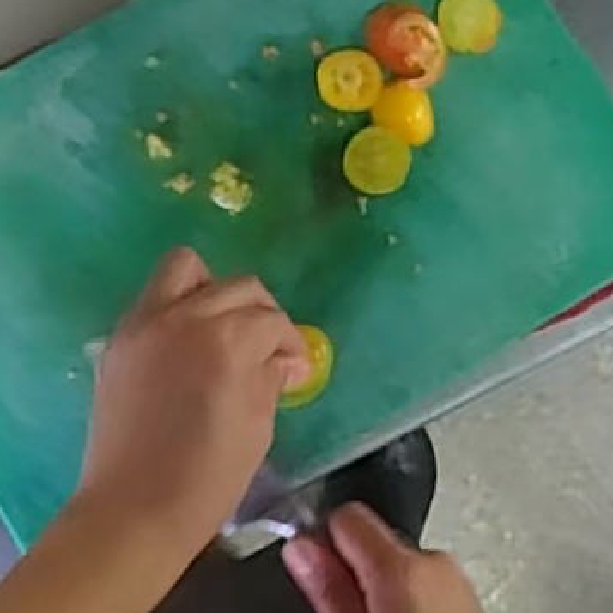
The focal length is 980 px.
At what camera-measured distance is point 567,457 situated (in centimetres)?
146.8

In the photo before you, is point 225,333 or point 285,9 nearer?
point 225,333

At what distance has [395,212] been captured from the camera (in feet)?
1.731

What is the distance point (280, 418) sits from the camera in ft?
1.681

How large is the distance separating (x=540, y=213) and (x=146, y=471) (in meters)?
0.259

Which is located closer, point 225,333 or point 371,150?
point 225,333

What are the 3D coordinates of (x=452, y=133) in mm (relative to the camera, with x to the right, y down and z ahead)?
(77, -93, 531)

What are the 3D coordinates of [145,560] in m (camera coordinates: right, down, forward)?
(-0.065, 0.102, 0.395)

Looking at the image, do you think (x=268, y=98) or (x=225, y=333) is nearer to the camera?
(x=225, y=333)

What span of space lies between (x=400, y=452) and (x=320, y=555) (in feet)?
3.031

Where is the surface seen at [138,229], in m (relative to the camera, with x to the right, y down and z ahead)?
(-0.089, -0.041, 0.511)

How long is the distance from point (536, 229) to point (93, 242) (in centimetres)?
23.4

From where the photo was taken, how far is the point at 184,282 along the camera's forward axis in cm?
45.0

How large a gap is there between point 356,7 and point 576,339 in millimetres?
215

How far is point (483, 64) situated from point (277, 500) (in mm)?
255

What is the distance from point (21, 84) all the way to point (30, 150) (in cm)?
3.6

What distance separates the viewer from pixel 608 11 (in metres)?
0.567

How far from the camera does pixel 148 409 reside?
0.405 meters

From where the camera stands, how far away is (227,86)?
519 millimetres

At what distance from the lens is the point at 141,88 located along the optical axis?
512 mm

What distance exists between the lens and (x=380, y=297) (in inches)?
20.60
